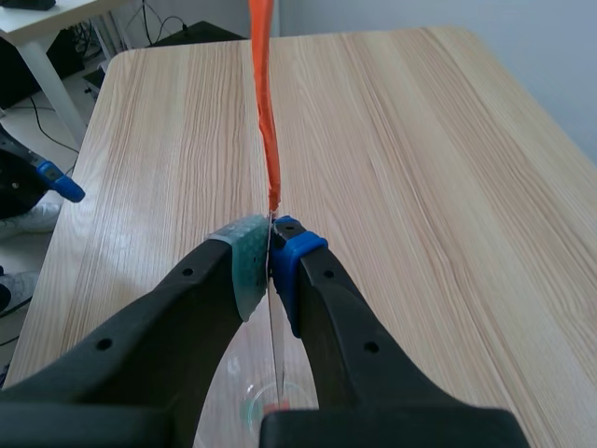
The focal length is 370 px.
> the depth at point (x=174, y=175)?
I'd estimate 0.415 metres.
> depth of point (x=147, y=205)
Somewhere near 0.388 metres.
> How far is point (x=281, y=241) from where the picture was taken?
It's roughly 0.108 metres from the lens.
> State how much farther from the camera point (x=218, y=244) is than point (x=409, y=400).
Something like 0.046 metres.
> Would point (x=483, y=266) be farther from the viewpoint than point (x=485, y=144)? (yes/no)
no
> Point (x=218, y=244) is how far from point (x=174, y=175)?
About 0.343 metres.
